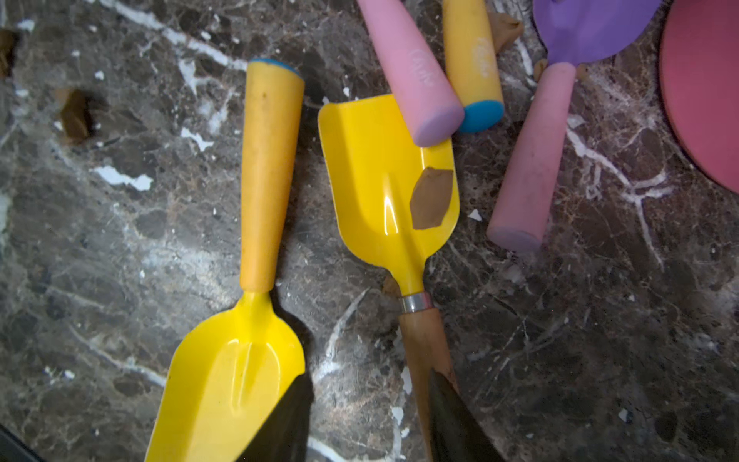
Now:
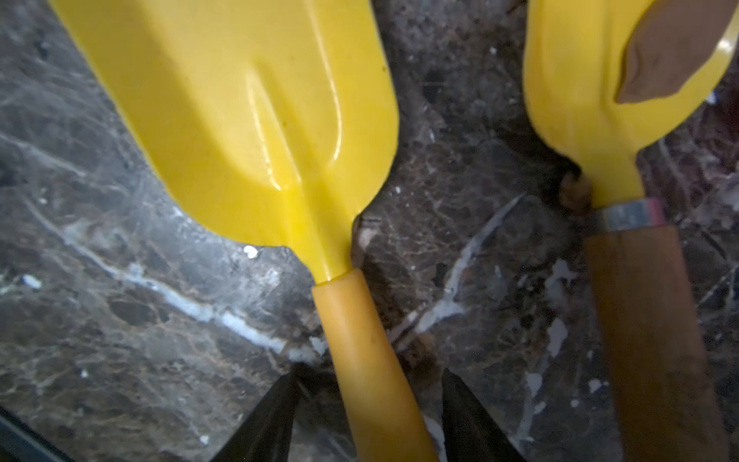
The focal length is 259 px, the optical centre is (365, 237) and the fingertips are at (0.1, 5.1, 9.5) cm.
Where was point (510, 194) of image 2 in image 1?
[360, 289]
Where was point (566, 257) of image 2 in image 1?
[399, 326]
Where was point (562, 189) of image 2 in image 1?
[384, 286]
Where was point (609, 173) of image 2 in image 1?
[403, 277]
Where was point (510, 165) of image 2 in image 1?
[357, 272]
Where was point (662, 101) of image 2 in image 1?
[436, 228]
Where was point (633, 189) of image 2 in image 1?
[415, 286]
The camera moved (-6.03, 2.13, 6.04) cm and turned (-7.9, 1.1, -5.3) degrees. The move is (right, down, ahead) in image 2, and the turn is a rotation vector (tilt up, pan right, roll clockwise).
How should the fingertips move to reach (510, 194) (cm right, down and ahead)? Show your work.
In image 1: (360, 289)
Lens distortion: small
With the camera's turn undone = (360, 289) rotated by (7.9, -1.1, 5.3) degrees = (352, 252)
Parallax in x = 352 - 510 = -158 px
Pixels from centre = 352 - 365 = -13 px
Depth = (focal length * move right - pixels from centre * move ahead) / parallax = (259 * (-6.03) - (-13) * 6.04) / (-158) = (-1561.77 - (-78.52)) / (-158) = -1483.25 / (-158) = 9.4 cm
Right of the camera ~ 5.2 cm
Down from the camera ~ -1.4 cm
From the fingertips = (right, down, depth) - fingertips = (5.2, -1.4, 9.4) - (0.1, 5.1, 9.5) = (5.1, -6.5, -0.1) cm
Between the fingers? no
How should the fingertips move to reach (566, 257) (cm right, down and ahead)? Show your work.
In image 1: (399, 326)
Lens distortion: small
With the camera's turn undone = (399, 326) rotated by (7.9, -1.1, 5.3) degrees = (386, 290)
Parallax in x = 386 - 566 = -180 px
Pixels from centre = 386 - 365 = 21 px
Depth = (focal length * move right - pixels from centre * move ahead) / parallax = (259 * (-6.03) - 21 * 6.04) / (-180) = (-1561.77 - 126.84) / (-180) = -1688.61 / (-180) = 9.4 cm
Right of the camera = (x - centre x) * depth / focal length = (566 - 365) * 9.4 / 259 = 7.3 cm
Down from the camera = (y - centre y) * depth / focal length = (257 - 237) * 9.4 / 259 = 0.7 cm
From the fingertips = (right, down, depth) - fingertips = (7.3, 0.7, 9.4) - (0.1, 5.1, 9.5) = (7.2, -4.4, -0.1) cm
Between the fingers? no
